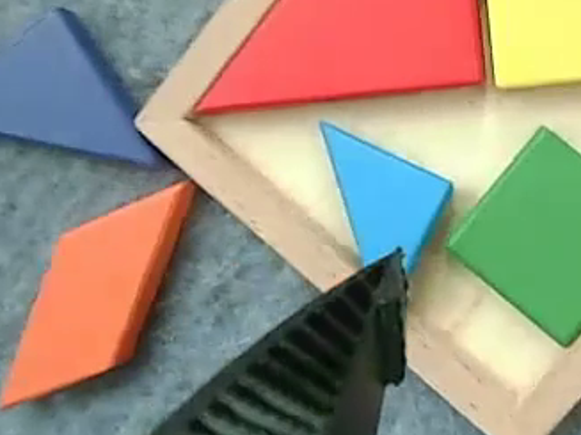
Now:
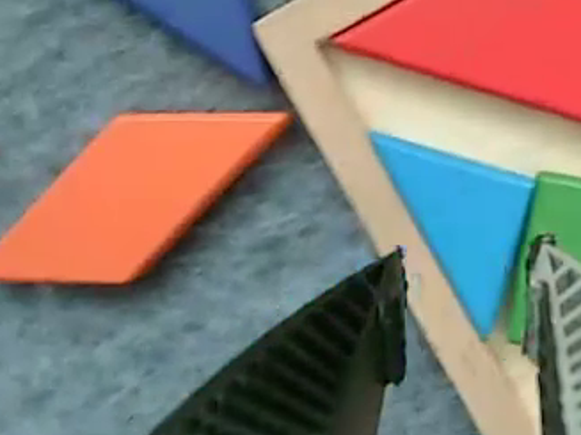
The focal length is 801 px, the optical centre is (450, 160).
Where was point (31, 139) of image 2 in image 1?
[14, 282]
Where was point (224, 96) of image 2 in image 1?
[138, 188]
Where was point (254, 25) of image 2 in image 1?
[136, 121]
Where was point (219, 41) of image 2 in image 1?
[115, 145]
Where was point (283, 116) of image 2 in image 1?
[184, 184]
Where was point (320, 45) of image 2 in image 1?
[189, 117]
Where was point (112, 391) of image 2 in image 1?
out of view
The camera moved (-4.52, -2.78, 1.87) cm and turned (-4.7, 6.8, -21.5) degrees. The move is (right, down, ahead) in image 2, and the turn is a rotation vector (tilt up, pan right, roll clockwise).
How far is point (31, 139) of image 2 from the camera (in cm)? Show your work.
In image 1: (14, 282)
Lens distortion: small
Corrected for the turn = (14, 282) rotated by (4.7, -6.8, 21.5) degrees = (-120, 25)
Disparity in x = -120 - 31 = -151 px
Pixels from centre = -120 - 450 = -570 px
Depth = (focal length * move right - pixels from centre * move ahead) / disparity = (801 * (-4.52) - (-570) * 1.87) / (-151) = (-3620.52 - (-1065.9)) / (-151) = -2554.62 / (-151) = 16.9 cm
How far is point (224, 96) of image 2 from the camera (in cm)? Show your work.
In image 1: (138, 188)
Lens distortion: small
Corrected for the turn = (138, 188) rotated by (4.7, -6.8, 21.5) degrees = (47, -19)
Disparity in x = 47 - 224 = -177 px
Pixels from centre = 47 - 450 = -403 px
Depth = (focal length * move right - pixels from centre * move ahead) / disparity = (801 * (-4.52) - (-403) * 1.87) / (-177) = (-3620.52 - (-753.61)) / (-177) = -2866.91 / (-177) = 16.2 cm
